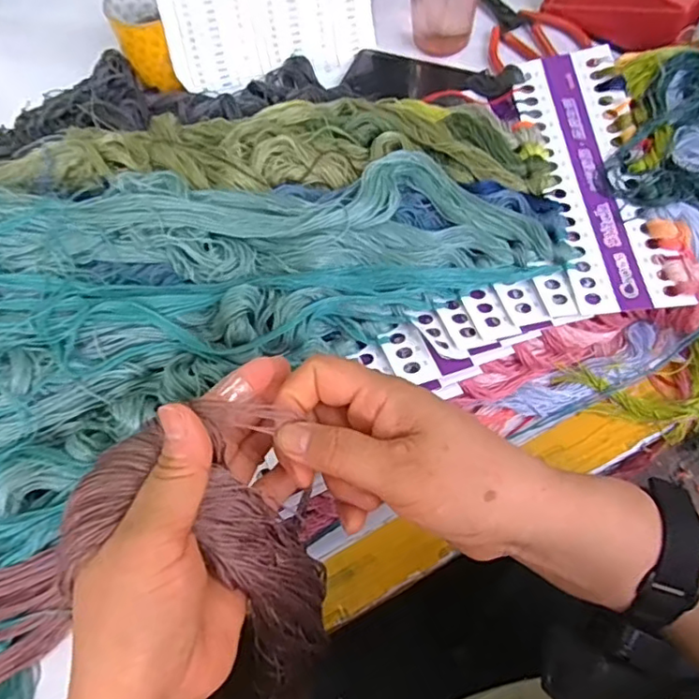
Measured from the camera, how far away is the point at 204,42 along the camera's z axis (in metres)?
0.592

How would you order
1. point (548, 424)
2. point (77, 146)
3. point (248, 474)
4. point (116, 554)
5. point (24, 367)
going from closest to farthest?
point (116, 554)
point (248, 474)
point (24, 367)
point (548, 424)
point (77, 146)

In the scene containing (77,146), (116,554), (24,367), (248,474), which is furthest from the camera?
(77,146)

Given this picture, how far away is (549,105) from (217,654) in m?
0.461

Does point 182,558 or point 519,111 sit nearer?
point 182,558

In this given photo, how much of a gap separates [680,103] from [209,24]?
43.0cm

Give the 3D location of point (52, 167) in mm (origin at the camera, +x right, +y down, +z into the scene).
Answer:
(-230, -141, 478)

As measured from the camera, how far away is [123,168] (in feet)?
1.577

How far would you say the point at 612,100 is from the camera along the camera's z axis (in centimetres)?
47.6

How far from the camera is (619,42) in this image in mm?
605

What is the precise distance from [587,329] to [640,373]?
0.054 metres

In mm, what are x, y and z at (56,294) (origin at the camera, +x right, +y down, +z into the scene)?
(-193, -35, 404)

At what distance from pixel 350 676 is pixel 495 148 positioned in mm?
497

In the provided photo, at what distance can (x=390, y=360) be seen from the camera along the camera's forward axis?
40.9cm

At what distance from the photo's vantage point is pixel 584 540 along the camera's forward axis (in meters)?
0.256

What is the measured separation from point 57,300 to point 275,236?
0.150 metres

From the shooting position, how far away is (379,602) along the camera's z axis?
0.389m

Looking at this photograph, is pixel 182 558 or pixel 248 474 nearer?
pixel 182 558

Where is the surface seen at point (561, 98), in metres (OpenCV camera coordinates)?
(0.176, -0.206, 0.487)

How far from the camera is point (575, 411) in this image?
1.427 ft

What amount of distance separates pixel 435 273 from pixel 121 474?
258 millimetres

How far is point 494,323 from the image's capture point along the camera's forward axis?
407 mm

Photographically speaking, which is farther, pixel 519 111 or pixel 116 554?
pixel 519 111
